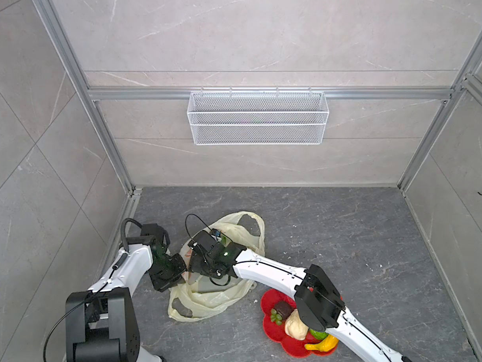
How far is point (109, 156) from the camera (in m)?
1.101
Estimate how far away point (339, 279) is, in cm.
95.6
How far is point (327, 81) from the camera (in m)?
0.915
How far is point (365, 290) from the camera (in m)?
0.937
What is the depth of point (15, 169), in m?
0.679
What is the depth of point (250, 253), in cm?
71.5
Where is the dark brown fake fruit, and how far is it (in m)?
(284, 308), 0.840 m
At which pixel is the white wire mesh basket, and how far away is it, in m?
(211, 122), 0.952 m
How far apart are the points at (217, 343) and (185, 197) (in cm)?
59.1
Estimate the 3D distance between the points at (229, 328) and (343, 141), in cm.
77.7
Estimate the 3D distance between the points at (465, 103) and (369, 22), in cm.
41.9
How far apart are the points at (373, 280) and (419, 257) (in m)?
0.213
